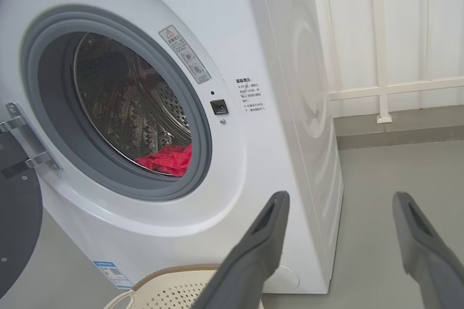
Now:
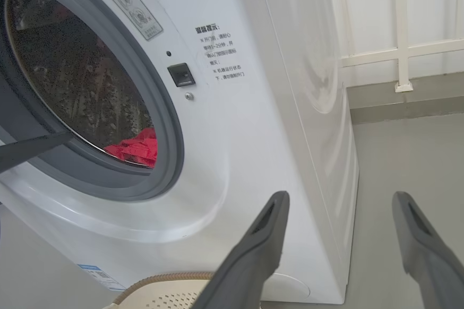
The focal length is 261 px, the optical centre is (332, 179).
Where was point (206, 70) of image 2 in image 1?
[239, 105]
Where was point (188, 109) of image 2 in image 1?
[220, 130]
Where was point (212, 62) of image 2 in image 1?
[243, 100]
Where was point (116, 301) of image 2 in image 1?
[134, 288]
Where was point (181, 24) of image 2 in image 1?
[226, 76]
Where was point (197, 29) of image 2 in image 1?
[237, 80]
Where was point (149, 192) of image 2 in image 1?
[175, 193]
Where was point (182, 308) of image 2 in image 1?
[187, 299]
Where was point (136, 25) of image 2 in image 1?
[192, 74]
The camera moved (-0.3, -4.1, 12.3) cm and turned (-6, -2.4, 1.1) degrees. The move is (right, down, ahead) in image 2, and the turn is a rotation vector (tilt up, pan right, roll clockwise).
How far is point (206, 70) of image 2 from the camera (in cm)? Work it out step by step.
Same point in image 1: (239, 105)
Lens distortion: small
With the camera's turn undone = (239, 105) rotated by (6, 2.4, -1.1) degrees = (246, 78)
Disparity in x = 246 - 206 = 40 px
Pixels from centre = 246 - 332 = -86 px
Depth = (focal length · move right - pixels from centre · move ahead) / disparity = (261 · (-0.3) - (-86) · 12.3) / 40 = (-78.3 - (-1057.8)) / 40 = 979.5 / 40 = 24.5 cm
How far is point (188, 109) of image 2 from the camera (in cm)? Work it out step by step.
Same point in image 1: (220, 130)
Lens distortion: small
With the camera's turn undone = (220, 130) rotated by (6, 2.4, -1.1) degrees = (229, 104)
Disparity in x = 229 - 188 = 41 px
Pixels from centre = 229 - 332 = -103 px
Depth = (focal length · move right - pixels from centre · move ahead) / disparity = (261 · (-0.3) - (-103) · 12.3) / 41 = (-78.3 - (-1266.9)) / 41 = 1188.6 / 41 = 29.0 cm
